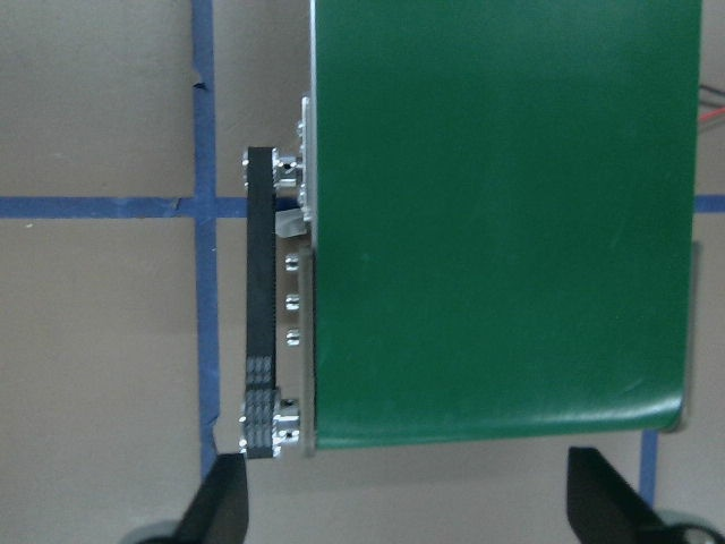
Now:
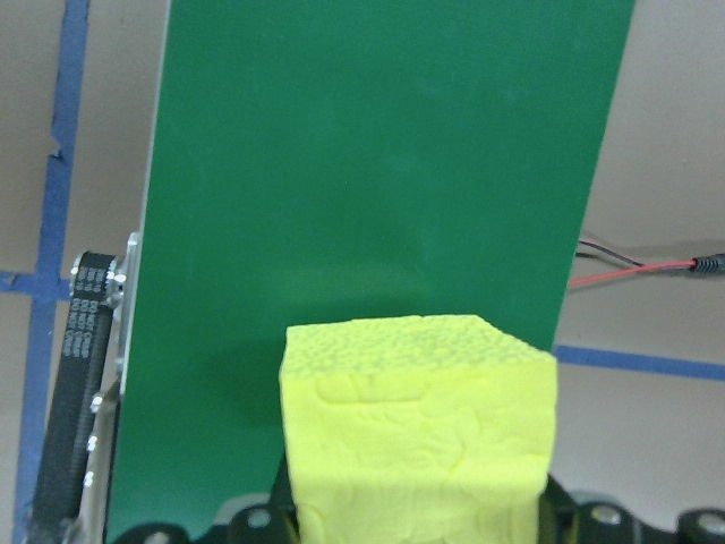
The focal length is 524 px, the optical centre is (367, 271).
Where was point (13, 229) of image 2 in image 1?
[170, 158]
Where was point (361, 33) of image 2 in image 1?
out of view
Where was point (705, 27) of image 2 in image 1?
out of view
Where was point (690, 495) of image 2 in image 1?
out of view
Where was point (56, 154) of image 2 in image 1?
[199, 84]
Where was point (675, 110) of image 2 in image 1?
out of view
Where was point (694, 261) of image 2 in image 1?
out of view
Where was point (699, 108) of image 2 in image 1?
out of view
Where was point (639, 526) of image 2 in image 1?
on the gripper
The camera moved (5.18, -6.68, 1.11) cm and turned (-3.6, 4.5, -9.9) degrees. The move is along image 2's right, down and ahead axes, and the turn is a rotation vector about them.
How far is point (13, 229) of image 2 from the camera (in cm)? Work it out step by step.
In image 1: (170, 158)
Lens distortion: small
With the camera's turn undone = (170, 158) rotated by (3.6, -4.5, 9.9) degrees = (144, 81)
Parallax in y = 81 - 229 = -148 px
Pixels from centre = 81 - 271 = -190 px
Depth = (focal length * move down - pixels from centre * move ahead) / parallax = (524 * (-6.68) - (-190) * 1.11) / (-148) = (-3500.32 - (-210.9)) / (-148) = -3289.42 / (-148) = 22.2 cm
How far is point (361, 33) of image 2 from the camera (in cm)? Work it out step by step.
In image 1: out of view, so can't triangulate
Depth ~ 15.9 cm
